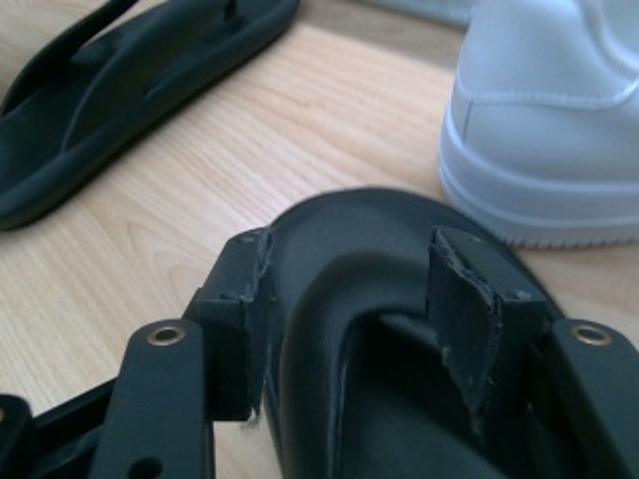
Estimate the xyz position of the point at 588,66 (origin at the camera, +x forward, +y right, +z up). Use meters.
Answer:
(0.131, 0.081, 0.052)

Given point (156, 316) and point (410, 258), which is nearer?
point (410, 258)

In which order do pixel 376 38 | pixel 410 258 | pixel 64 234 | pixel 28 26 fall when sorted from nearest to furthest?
pixel 410 258, pixel 64 234, pixel 376 38, pixel 28 26

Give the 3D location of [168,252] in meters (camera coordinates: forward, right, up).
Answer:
(0.226, -0.079, -0.007)

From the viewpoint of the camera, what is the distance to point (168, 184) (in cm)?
25.6

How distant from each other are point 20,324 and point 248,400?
0.199 metres

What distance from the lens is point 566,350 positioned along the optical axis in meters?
0.065

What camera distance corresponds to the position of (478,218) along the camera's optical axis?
187 mm

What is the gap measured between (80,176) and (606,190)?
0.876 ft

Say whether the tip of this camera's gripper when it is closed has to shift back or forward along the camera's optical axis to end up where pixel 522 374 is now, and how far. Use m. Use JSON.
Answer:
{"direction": "back", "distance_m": 0.038}

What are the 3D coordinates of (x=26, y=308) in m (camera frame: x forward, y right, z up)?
(0.222, -0.151, -0.036)

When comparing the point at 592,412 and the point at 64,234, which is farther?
the point at 64,234

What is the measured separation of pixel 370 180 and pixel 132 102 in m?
0.155

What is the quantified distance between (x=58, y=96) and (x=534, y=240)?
0.977ft

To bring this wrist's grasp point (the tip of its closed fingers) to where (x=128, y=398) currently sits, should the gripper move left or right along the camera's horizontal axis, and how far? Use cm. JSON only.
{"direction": "left", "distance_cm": 3.3}

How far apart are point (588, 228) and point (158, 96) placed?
247mm

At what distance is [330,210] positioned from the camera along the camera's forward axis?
8.13 inches

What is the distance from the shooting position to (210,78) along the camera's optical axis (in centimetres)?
29.5

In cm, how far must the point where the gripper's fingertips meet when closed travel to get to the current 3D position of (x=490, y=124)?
8.3

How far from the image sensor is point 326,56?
11.90 inches

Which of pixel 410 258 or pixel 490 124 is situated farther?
pixel 410 258

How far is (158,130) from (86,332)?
143 millimetres

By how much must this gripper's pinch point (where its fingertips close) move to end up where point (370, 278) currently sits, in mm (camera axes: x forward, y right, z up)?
(64, 13, -9)

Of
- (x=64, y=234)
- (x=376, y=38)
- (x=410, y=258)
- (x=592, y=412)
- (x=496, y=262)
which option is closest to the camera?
(x=592, y=412)

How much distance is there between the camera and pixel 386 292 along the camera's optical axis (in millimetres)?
169

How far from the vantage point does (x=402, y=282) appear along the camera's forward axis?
17.2 centimetres

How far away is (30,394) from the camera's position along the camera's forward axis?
0.636ft
